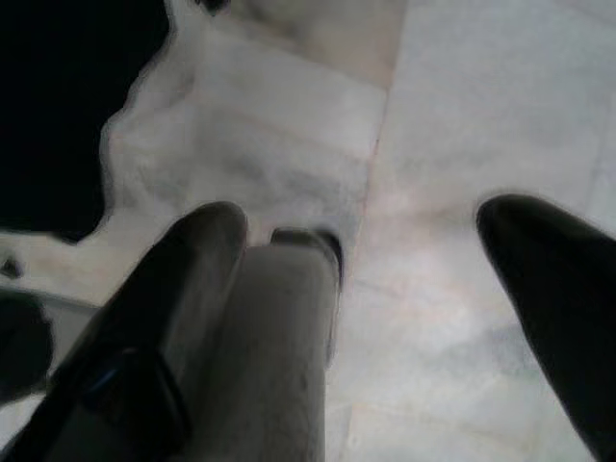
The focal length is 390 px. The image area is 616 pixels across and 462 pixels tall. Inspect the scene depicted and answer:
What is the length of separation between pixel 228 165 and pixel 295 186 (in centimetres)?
10.1

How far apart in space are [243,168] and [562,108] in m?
0.45

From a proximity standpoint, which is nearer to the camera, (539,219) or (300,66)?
(539,219)

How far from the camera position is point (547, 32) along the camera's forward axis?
1.753ft

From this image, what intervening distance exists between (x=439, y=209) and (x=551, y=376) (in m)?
0.50

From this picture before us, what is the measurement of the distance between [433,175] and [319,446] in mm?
501

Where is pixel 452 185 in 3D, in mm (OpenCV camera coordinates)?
(201, -59, 550)

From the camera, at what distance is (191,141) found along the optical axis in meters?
0.56

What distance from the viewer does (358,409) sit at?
1.882 feet

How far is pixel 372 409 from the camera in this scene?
574 mm

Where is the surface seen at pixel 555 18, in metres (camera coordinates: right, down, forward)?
(0.336, -0.286, 0.533)

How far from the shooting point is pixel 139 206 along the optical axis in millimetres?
564

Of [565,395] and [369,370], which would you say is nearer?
[565,395]

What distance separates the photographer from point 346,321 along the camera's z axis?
1.854 ft

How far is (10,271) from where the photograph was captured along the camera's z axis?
57.0 centimetres

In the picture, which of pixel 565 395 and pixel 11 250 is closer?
pixel 565 395

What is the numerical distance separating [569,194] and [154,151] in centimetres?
59.5

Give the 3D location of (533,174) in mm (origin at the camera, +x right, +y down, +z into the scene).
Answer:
(315, -74, 547)

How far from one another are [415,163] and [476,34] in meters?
0.20

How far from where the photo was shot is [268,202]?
1.824 ft

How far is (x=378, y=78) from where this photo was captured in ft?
1.78
